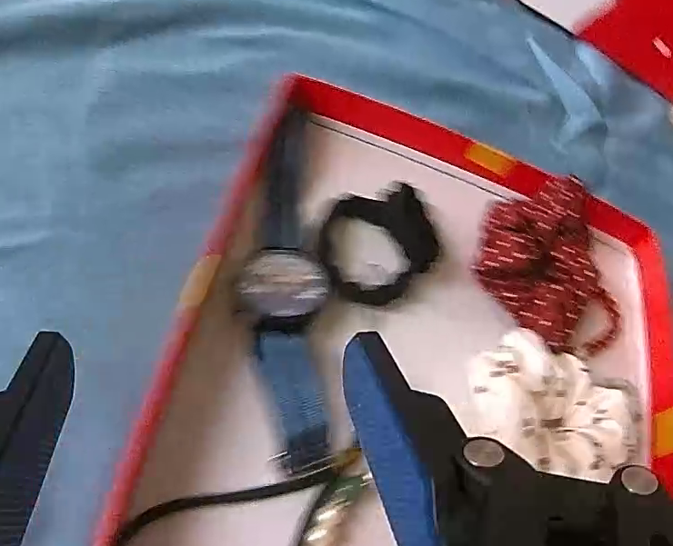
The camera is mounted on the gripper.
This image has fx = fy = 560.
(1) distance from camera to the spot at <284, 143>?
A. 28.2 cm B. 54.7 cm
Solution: A
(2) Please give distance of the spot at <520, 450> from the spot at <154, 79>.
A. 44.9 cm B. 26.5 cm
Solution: B
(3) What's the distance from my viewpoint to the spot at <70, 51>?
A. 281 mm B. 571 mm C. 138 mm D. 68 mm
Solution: A
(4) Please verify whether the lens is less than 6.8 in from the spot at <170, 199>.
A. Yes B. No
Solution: B
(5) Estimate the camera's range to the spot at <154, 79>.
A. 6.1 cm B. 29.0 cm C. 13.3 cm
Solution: B
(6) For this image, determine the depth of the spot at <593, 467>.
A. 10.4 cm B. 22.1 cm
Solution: B
